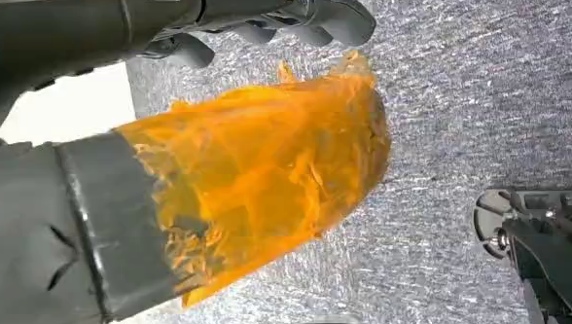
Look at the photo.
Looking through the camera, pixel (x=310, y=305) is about 77.3 centimetres away.
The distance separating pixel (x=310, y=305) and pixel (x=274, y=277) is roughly 9.2 centimetres.
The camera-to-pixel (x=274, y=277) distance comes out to 82.8 centimetres.
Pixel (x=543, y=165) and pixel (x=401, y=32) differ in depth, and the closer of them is pixel (x=543, y=165).
